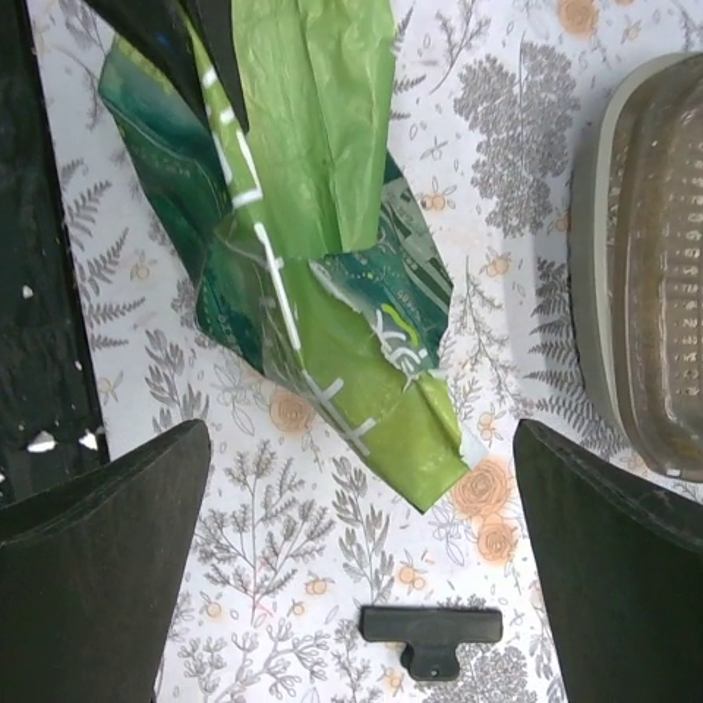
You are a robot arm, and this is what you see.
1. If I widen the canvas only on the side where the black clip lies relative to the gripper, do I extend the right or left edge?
right
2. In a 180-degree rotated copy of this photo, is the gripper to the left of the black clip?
no
